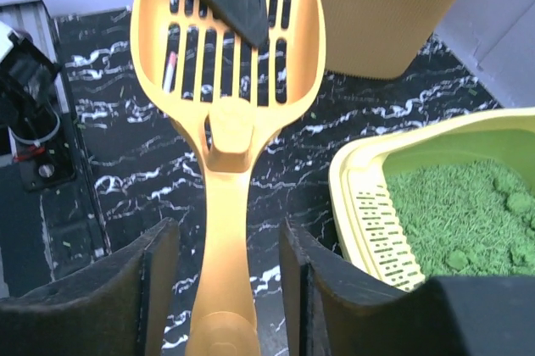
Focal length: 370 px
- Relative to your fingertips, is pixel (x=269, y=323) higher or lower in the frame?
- Lower.
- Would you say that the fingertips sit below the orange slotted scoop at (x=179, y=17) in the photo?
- Yes.
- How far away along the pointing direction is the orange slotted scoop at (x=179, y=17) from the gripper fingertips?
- 11.9 cm.
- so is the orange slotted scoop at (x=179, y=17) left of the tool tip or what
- Yes.
